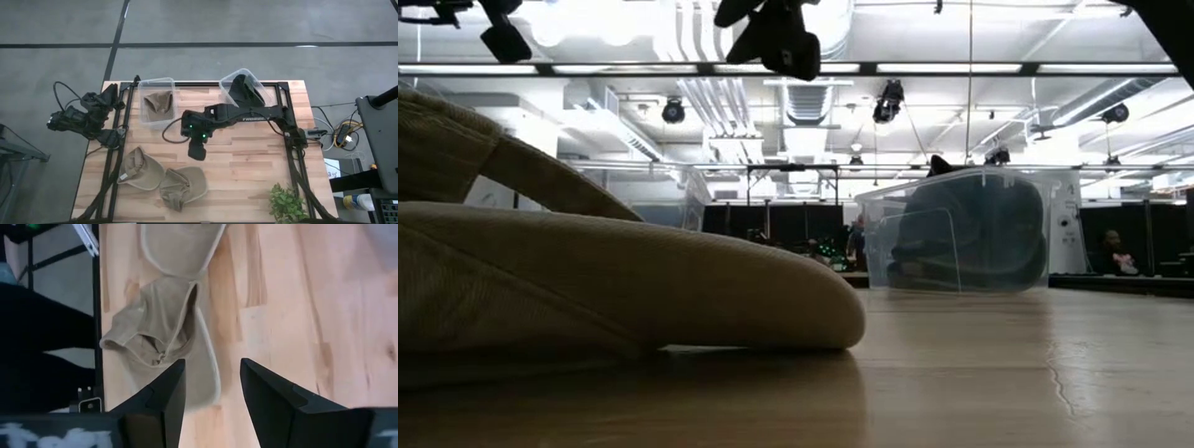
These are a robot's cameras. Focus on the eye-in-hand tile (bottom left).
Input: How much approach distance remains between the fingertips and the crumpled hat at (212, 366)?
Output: about 18.2 cm
